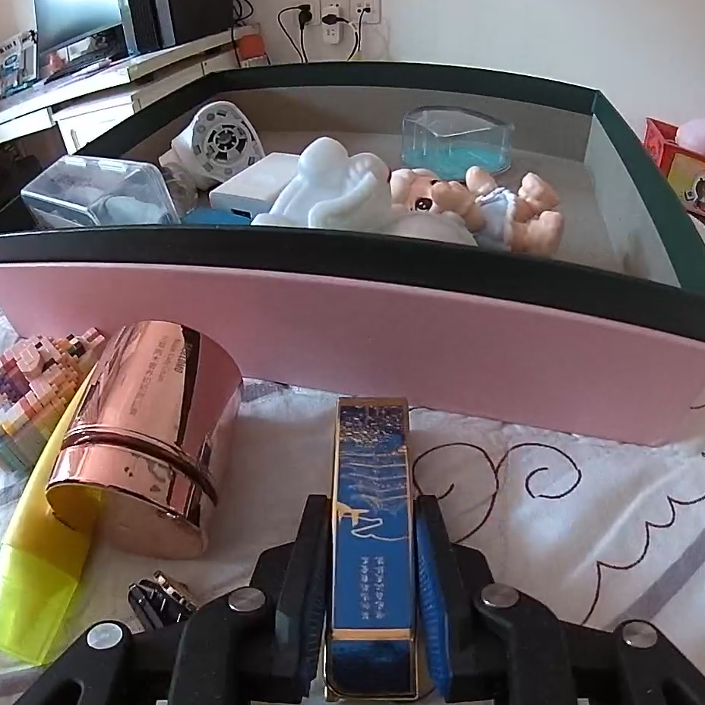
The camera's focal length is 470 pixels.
**Question:** How broad is the blue box at column 370, row 637?
**Answer:** 17 mm

